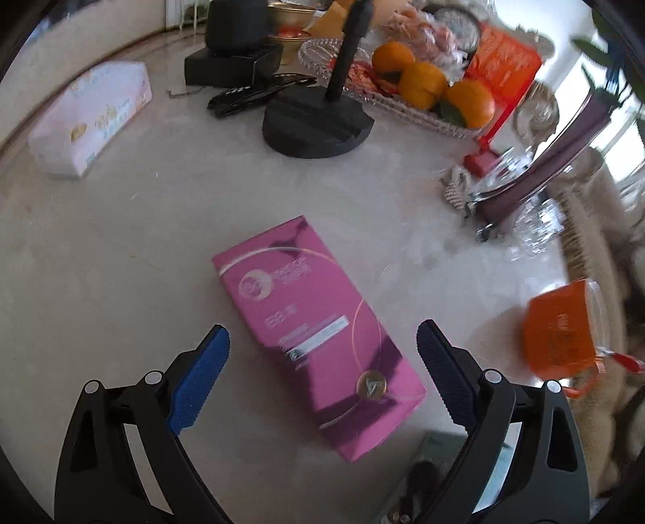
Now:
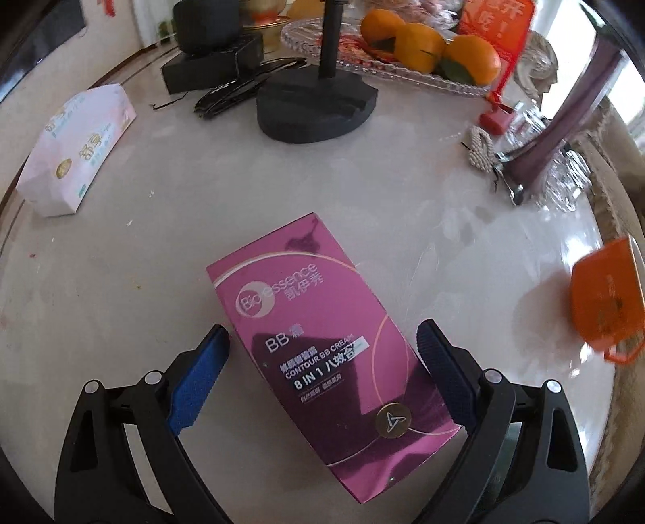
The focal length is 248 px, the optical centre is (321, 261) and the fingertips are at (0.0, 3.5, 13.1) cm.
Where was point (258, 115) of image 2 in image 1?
[264, 124]
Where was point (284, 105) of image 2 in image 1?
[289, 120]
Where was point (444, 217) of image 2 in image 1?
[412, 243]
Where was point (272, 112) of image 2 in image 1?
[278, 124]
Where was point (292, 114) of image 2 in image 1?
[295, 130]
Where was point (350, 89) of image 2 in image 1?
[350, 115]
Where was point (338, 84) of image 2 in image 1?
[340, 109]
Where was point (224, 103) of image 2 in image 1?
[236, 106]
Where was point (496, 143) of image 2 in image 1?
[476, 183]
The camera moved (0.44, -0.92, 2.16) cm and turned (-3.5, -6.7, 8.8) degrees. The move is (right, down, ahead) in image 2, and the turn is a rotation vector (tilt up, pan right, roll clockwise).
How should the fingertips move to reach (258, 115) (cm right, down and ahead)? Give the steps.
Same point in image 1: (264, 124)
Lens distortion: too large to triangulate
Depth by eye ≈ 16.7 cm
Right of the camera ≈ -5.0 cm
Down from the camera ≈ -11.6 cm
Offset = (right, down, depth) - fingertips = (-5.0, -11.6, 16.7) - (0.0, 3.5, 13.1) = (-5.0, -15.1, 3.6) cm
Between the fingers? no
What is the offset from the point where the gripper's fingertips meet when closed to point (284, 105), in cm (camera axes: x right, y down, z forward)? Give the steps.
Same point in image 1: (289, 120)
Lens distortion: too large to triangulate
Depth by eye ≈ 16.5 cm
Right of the camera ≈ -3.0 cm
Down from the camera ≈ -12.3 cm
Offset = (right, down, depth) - fingertips = (-3.0, -12.3, 16.5) - (0.0, 3.5, 13.1) = (-3.0, -15.8, 3.4) cm
Between the fingers? no
